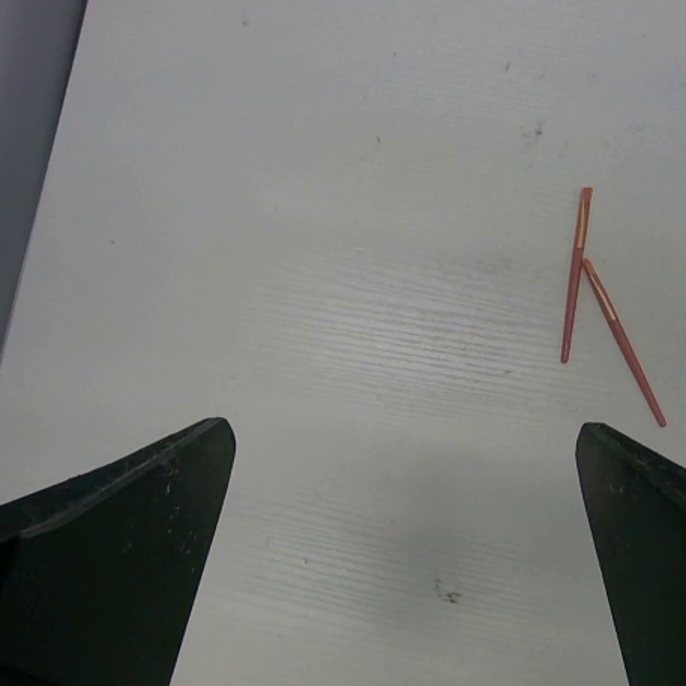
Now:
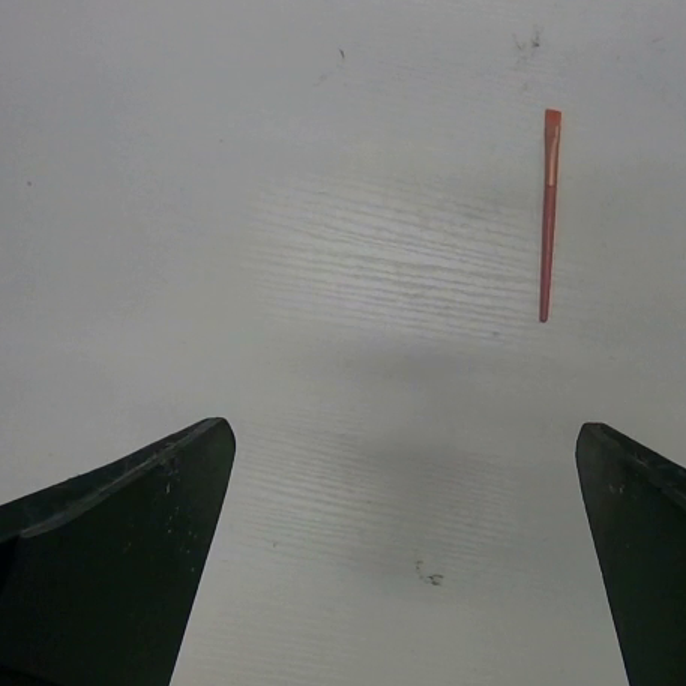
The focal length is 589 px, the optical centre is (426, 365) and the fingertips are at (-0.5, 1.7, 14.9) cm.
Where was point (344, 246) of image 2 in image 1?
[376, 296]
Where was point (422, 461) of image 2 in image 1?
[442, 484]
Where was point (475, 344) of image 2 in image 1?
[488, 381]
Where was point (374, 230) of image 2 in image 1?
[402, 282]
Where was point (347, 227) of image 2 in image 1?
[379, 279]
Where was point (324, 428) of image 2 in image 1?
[354, 453]
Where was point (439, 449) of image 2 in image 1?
[457, 473]
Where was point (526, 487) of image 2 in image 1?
[539, 508]
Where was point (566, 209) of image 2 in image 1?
[585, 267]
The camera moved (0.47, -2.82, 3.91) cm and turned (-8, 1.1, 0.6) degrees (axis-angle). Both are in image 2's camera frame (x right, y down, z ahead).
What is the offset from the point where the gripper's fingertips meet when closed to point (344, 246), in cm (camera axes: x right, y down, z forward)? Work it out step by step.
Match in image 1: (376, 296)
Lens distortion: small
With the camera's turn undone = (376, 296) rotated by (8, -1.1, -0.6) degrees = (362, 211)
Shift in y = 211 − 246 = -35 px
Pixels from centre = 211 − 365 = -154 px
Depth = (focal length × move down − pixels from centre × move ahead) ÷ shift = (589 × (-2.82) − (-154) × 3.91) ÷ (-35) = (-1660.98 − (-602.14)) ÷ (-35) = -1058.84 ÷ (-35) = 30.3 cm
Right of the camera = (x − centre x) × depth ÷ focal length = (344 − 426) × 30.3 ÷ 589 = -4.2 cm
Down from the camera = (y − centre y) × depth ÷ focal length = (246 − 365) × 30.3 ÷ 589 = -6.1 cm
From the fingertips = (right, down, depth) − fingertips = (-4.2, -6.1, 30.3) − (-0.5, 1.7, 14.9) = (-3.7, -7.8, 15.4) cm
Is that point where the fingertips would close? no
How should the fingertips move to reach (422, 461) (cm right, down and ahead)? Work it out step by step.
Match in image 1: (442, 484)
Lens distortion: small
With the camera's turn undone = (442, 484) rotated by (8, -1.1, -0.6) degrees = (431, 400)
Shift in y = 400 − 461 = -61 px
Pixels from centre = 400 − 365 = 35 px
Depth = (focal length × move down − pixels from centre × move ahead) ÷ shift = (589 × (-2.82) − 35 × 3.91) ÷ (-61) = (-1660.98 − 136.85) ÷ (-61) = -1797.83 ÷ (-61) = 29.5 cm
Right of the camera = (x − centre x) × depth ÷ focal length = (422 − 426) × 29.5 ÷ 589 = -0.2 cm
Down from the camera = (y − centre y) × depth ÷ focal length = (461 − 365) × 29.5 ÷ 589 = 4.8 cm
From the fingertips = (right, down, depth) − fingertips = (-0.2, 4.8, 29.5) − (-0.5, 1.7, 14.9) = (0.3, 3.1, 14.6) cm
Is that point where the fingertips would close? no
